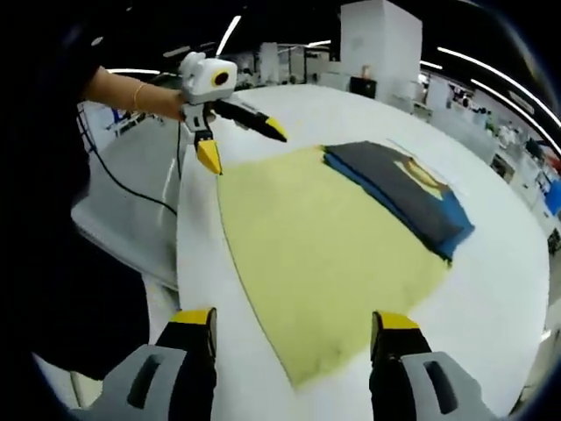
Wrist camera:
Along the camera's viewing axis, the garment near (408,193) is 280 mm out.
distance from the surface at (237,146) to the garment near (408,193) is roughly 389 mm
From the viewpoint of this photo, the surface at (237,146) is 416 mm away.
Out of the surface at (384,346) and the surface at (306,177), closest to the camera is the surface at (384,346).
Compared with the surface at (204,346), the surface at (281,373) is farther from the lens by 58 mm.
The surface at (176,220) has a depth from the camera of 282 mm.
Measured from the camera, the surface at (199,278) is 191 mm away.
